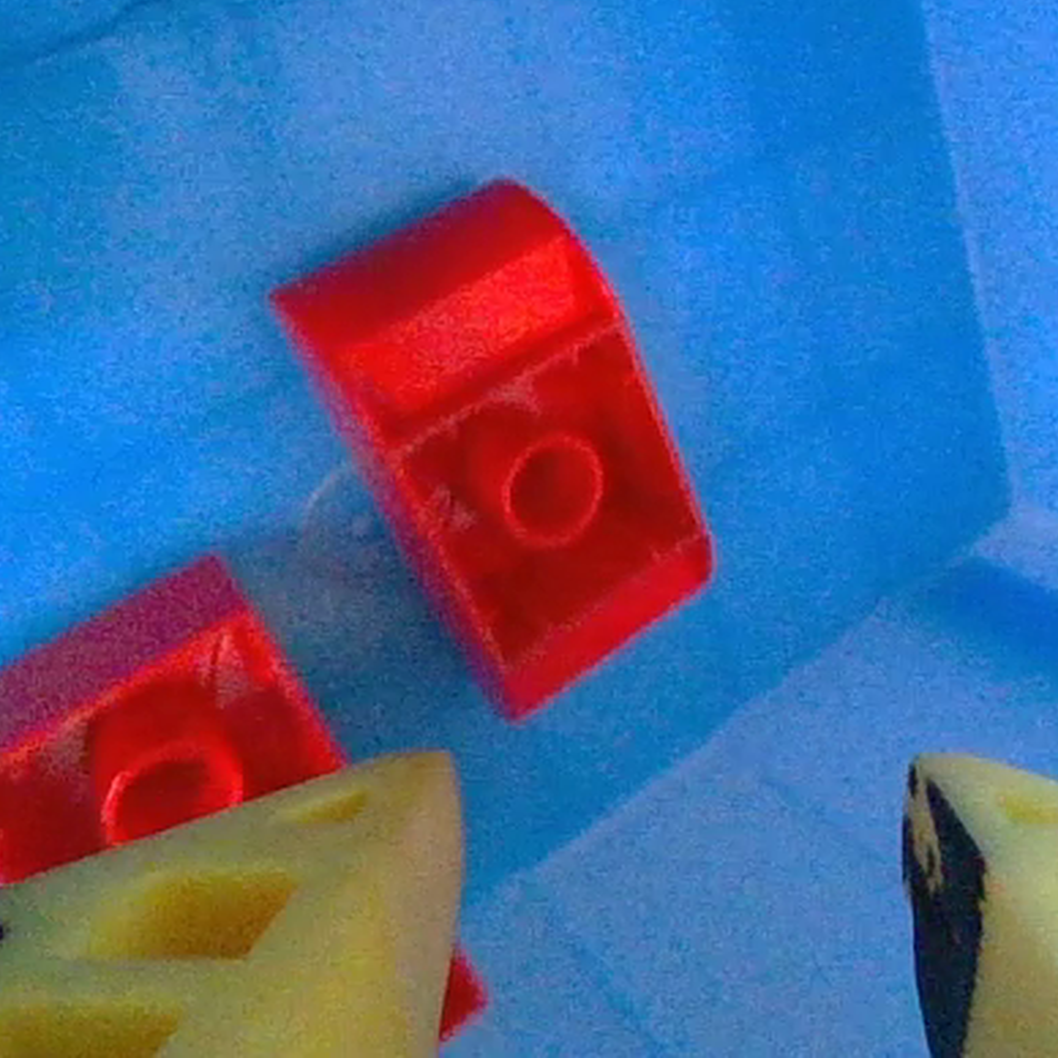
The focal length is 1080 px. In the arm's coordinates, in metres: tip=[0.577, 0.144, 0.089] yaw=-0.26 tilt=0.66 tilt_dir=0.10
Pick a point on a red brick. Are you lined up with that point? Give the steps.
Red brick: pixel (503, 445)
Spot straight below the gripper: (480, 647)
Gap right in the image ~ 0.004 m
Gap up in the image ~ 0.024 m
Image right, in the arm's axes = (cos(yaw), sin(yaw)) = (cos(-0.26), sin(-0.26)) = (0.966, -0.257)
Image up, in the arm's axes = (-sin(yaw), cos(yaw)) = (0.257, 0.966)
Move = gap right * image right + gap up * image up = 0.004 * (0.966, -0.257) + 0.024 * (0.257, 0.966) = (0.010, 0.022) m
New position = tip + move = (0.577, 0.144) + (0.010, 0.022) = (0.587, 0.166) m
Length of the move = sqrt(0.010**2 + 0.022**2) = 0.024 m
Lined up (within 0.02 m)? 0.024 >= 0.02, so no
